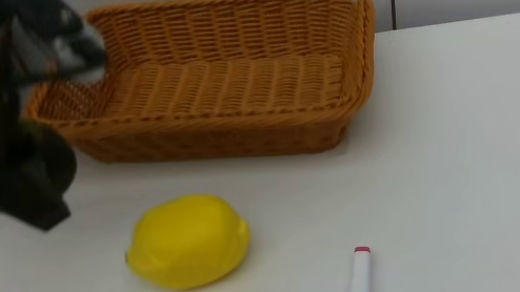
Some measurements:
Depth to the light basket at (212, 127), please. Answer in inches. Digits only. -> 19.9
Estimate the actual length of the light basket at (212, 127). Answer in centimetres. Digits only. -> 30.4
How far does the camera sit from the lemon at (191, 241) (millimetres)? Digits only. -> 435
